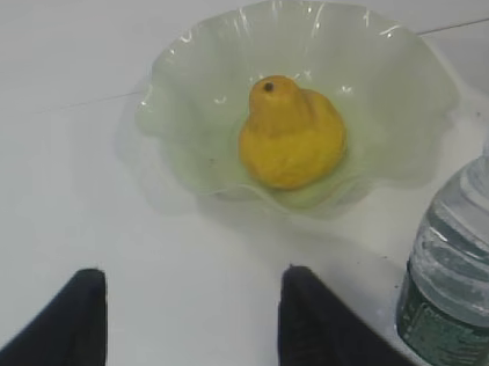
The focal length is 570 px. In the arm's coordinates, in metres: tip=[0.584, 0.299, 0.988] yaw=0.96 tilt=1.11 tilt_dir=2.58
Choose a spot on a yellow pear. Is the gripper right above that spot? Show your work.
Yellow pear: at (291, 127)
Spot straight below the gripper: below the image
Offset right in the image ≈ 0.052 m
Offset up in the image ≈ 0.208 m
Image right, in the arm's axes = (cos(yaw), sin(yaw)) = (cos(0.96), sin(0.96)) = (0.574, 0.819)
Image up, in the arm's axes = (-sin(yaw), cos(yaw)) = (-0.819, 0.574)
Move = offset right × image right + offset up × image up = 0.052 × (0.574, 0.819) + 0.208 × (-0.819, 0.574) = (-0.141, 0.162) m
New position = tip + move = (0.584, 0.299) + (-0.141, 0.162) = (0.443, 0.461) m
Length of the move = √((-0.141)² + 0.162²) = 0.215 m
Lined up (within 0.02 m)? 0.215 ≥ 0.02, so no
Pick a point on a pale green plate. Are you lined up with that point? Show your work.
Pale green plate: at (181, 114)
Spot straight below the gripper: below the image
Offset right in the image ≈ -0.025 m
Offset up in the image ≈ 0.272 m
Image right, in the arm's axes = (cos(yaw), sin(yaw)) = (cos(0.96), sin(0.96)) = (0.574, 0.819)
Image up, in the arm's axes = (-sin(yaw), cos(yaw)) = (-0.819, 0.574)
Move = offset right × image right + offset up × image up = -0.025 × (0.574, 0.819) + 0.272 × (-0.819, 0.574) = (-0.237, 0.136) m
New position = tip + move = (0.584, 0.299) + (-0.237, 0.136) = (0.347, 0.435) m
Length of the move = √((-0.237)² + 0.136²) = 0.273 m
Lined up (within 0.02 m)? 0.273 ≥ 0.02, so no
